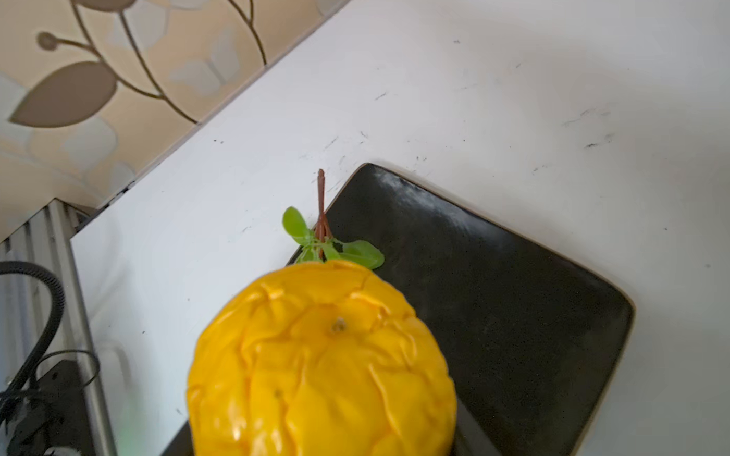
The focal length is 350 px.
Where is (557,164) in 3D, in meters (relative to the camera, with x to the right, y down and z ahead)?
(0.147, -0.047, 0.286)

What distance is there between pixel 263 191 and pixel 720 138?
0.355 m

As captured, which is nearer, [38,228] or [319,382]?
[319,382]

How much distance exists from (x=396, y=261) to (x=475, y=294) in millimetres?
58

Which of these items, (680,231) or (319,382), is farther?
(680,231)

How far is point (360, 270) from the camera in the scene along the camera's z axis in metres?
0.091

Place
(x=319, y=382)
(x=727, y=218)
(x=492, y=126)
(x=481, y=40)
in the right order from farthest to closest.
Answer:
1. (x=481, y=40)
2. (x=492, y=126)
3. (x=727, y=218)
4. (x=319, y=382)

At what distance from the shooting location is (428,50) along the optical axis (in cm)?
36.4

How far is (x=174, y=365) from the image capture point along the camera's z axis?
29.1 centimetres

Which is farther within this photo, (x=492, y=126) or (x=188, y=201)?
(x=188, y=201)

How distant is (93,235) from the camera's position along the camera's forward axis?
0.375 meters

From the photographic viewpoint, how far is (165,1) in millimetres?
356

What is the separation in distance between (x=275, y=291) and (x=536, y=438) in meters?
0.198

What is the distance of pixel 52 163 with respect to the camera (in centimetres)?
38.3

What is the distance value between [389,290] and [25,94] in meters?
0.457

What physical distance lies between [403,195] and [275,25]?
332mm

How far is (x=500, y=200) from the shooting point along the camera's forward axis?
0.284 m

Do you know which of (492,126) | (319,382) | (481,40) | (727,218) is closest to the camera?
(319,382)

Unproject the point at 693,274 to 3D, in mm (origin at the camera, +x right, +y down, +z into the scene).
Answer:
(199, 26, 239)

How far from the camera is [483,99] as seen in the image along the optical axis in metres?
0.324

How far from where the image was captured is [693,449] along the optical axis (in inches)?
8.24

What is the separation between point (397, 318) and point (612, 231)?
239 millimetres

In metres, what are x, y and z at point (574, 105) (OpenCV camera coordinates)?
(0.170, -0.095, 0.302)
